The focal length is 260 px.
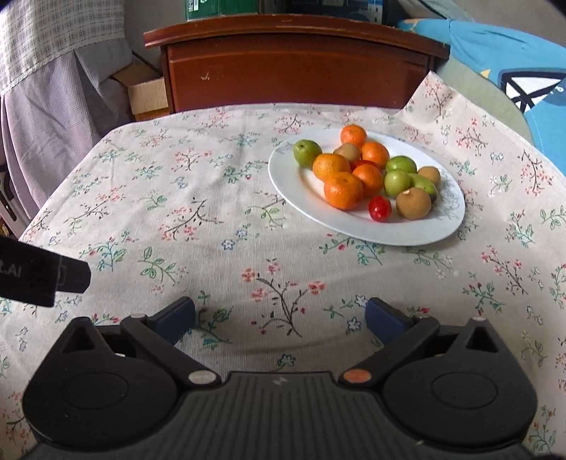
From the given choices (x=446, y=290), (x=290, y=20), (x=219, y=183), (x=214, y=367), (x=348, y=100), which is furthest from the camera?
(x=348, y=100)

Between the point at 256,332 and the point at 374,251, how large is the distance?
10.4cm

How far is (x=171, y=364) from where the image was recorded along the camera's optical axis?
0.060 meters

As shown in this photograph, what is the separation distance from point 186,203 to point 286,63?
27.8 cm

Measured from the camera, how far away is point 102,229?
20.7 cm

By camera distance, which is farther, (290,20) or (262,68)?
(262,68)

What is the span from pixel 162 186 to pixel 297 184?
0.142 meters

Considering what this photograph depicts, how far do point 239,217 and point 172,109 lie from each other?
0.309m

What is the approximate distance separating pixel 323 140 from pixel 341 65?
163 millimetres

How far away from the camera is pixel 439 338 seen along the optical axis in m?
0.075

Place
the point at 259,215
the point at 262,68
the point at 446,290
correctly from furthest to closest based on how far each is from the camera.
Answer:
the point at 262,68, the point at 259,215, the point at 446,290

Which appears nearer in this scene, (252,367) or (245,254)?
(252,367)

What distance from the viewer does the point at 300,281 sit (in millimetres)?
171

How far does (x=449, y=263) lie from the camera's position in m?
0.177

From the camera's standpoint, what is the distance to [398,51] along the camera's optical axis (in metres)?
0.312

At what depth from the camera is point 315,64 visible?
34.1cm

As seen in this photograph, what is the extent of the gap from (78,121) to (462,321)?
68.1 centimetres

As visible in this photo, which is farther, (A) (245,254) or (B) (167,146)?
(B) (167,146)

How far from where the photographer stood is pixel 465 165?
0.941ft

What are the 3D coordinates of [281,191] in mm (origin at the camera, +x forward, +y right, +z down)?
(215, 2, -38)

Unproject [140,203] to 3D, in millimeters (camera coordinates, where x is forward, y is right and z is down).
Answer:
(234, -137, -34)

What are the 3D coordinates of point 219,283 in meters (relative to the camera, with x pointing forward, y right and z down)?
(0.169, -0.039, 0.030)

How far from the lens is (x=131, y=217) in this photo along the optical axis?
0.219 m
